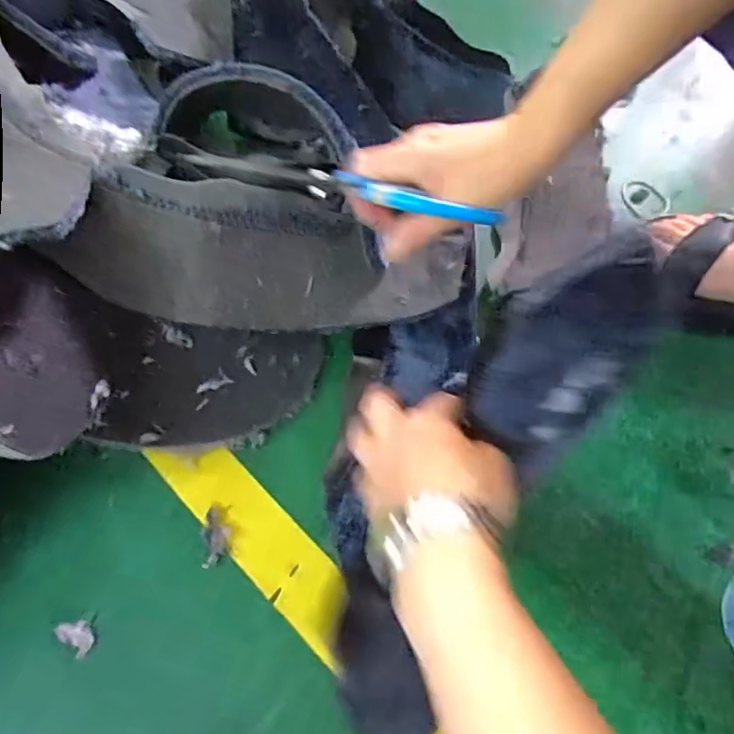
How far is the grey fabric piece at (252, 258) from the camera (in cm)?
44.0
